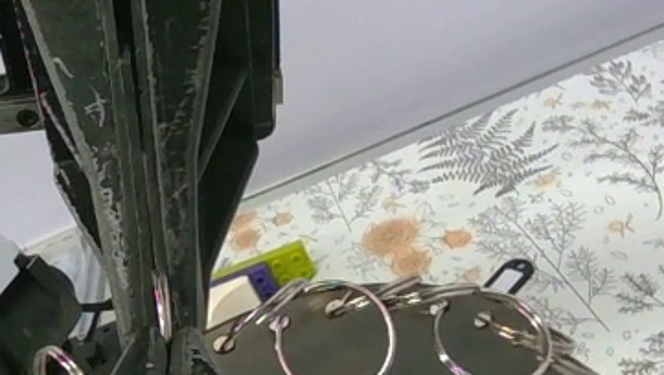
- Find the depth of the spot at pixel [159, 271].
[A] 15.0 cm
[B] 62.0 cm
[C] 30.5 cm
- A
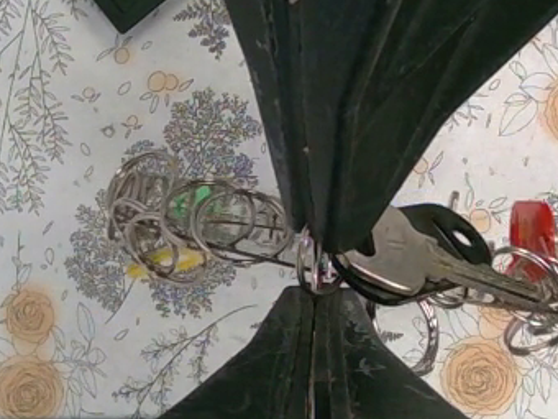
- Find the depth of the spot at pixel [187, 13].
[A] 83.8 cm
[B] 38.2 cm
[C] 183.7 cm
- B
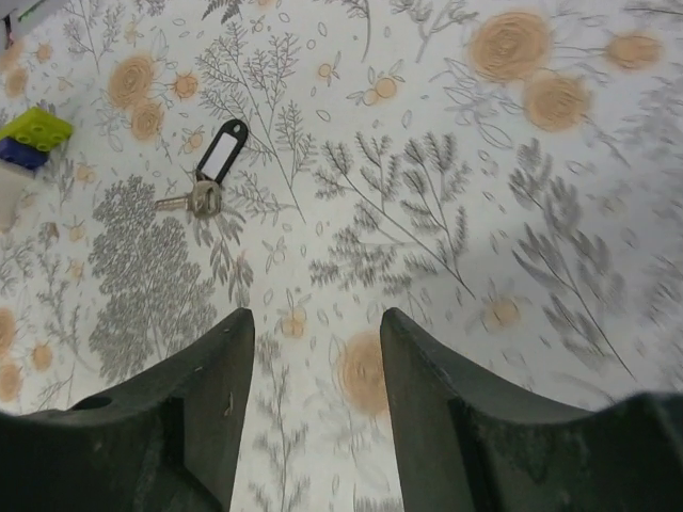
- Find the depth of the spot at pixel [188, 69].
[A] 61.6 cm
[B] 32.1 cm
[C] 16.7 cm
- B
